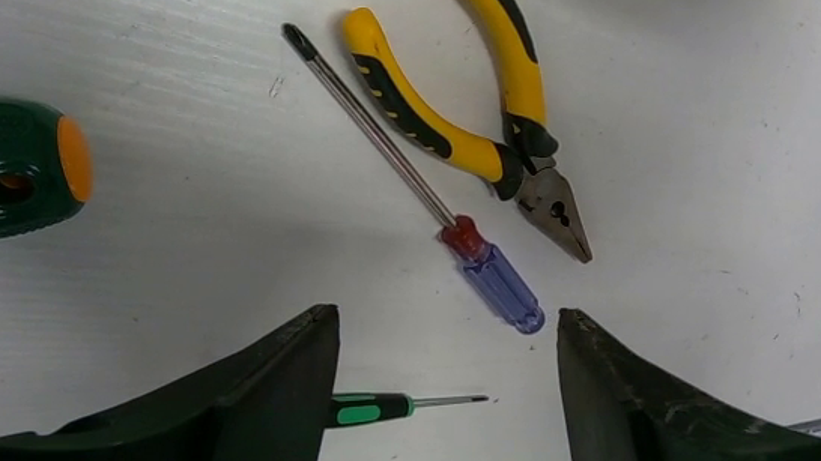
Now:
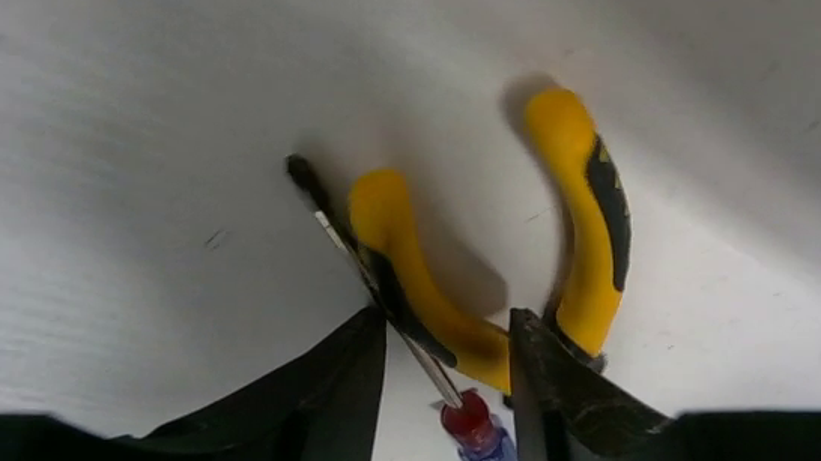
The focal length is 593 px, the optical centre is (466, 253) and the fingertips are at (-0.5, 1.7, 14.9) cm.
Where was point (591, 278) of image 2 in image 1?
[511, 56]
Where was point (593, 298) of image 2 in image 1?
[519, 73]
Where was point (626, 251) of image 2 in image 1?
[524, 26]
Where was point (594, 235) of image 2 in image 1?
[497, 18]
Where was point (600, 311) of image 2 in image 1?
[529, 83]
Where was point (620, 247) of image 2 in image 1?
[518, 22]
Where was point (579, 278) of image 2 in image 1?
[504, 62]
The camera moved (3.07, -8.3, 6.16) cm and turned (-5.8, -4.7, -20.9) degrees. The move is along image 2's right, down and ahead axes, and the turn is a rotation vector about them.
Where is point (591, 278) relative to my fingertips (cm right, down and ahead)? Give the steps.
Same point in image 1: (511, 56)
Lens distortion: small
Corrected for the turn = (511, 56) rotated by (5.8, 4.7, 20.9) degrees = (644, 25)
Parallax in y = 25 - 278 = -253 px
Pixels from centre = 25 - 253 = -228 px
Depth = (focal length × move down - pixels from centre × move ahead) / parallax = (593 × (-8.3) - (-228) × 6.16) / (-253) = (-4921.9 - (-1404.48)) / (-253) = -3517.42 / (-253) = 13.9 cm
Right of the camera = (x - centre x) × depth / focal length = (591 - 466) × 13.9 / 593 = 2.9 cm
Down from the camera = (y - centre y) × depth / focal length = (278 - 253) × 13.9 / 593 = 0.6 cm
Offset = (right, down, depth) - fingertips = (2.9, 0.6, 13.9) - (-0.5, 1.7, 14.9) = (3.4, -1.1, -1.0) cm
Would the fingertips close on that exact spot? maybe
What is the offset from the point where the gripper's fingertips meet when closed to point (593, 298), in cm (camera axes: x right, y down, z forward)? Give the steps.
Same point in image 1: (519, 73)
Lens distortion: small
Corrected for the turn = (519, 73) rotated by (5.8, 4.7, 20.9) degrees = (646, 45)
Parallax in y = 45 - 298 = -253 px
Pixels from centre = 45 - 253 = -208 px
Depth = (focal length × move down - pixels from centre × move ahead) / parallax = (593 × (-8.3) - (-208) × 6.16) / (-253) = (-4921.9 - (-1281.28)) / (-253) = -3640.62 / (-253) = 14.4 cm
Right of the camera = (x - centre x) × depth / focal length = (593 - 466) × 14.4 / 593 = 3.1 cm
Down from the camera = (y - centre y) × depth / focal length = (298 - 253) × 14.4 / 593 = 1.1 cm
Offset = (right, down, depth) - fingertips = (3.1, 1.1, 14.4) - (-0.5, 1.7, 14.9) = (3.6, -0.6, -0.5) cm
Would the fingertips close on that exact spot? maybe
